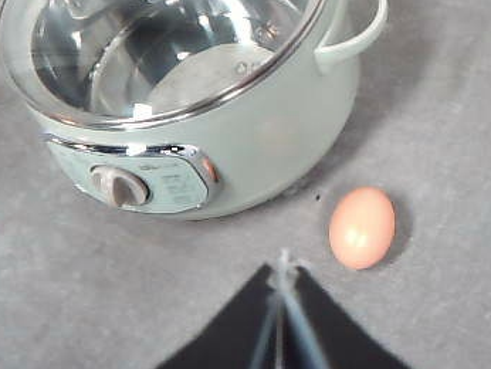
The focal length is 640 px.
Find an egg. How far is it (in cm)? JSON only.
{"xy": [363, 220], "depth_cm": 41.6}
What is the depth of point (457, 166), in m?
0.46
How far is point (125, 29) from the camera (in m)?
0.52
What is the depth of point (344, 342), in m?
0.10
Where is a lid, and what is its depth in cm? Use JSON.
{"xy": [189, 27], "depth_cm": 53.5}
